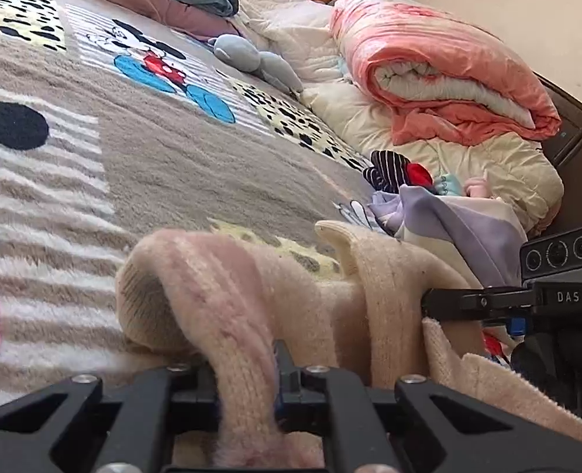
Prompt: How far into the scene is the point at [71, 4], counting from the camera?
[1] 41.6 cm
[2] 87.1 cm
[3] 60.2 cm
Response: 3

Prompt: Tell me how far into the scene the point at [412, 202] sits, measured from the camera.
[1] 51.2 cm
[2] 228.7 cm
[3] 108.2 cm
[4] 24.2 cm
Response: 1

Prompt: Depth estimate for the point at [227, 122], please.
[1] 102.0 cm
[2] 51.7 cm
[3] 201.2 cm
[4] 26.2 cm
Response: 2

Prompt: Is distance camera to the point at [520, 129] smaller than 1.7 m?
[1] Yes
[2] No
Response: 1

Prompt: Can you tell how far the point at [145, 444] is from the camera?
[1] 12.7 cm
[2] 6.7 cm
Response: 2

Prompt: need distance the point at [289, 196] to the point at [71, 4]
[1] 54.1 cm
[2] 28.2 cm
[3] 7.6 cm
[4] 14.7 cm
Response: 1

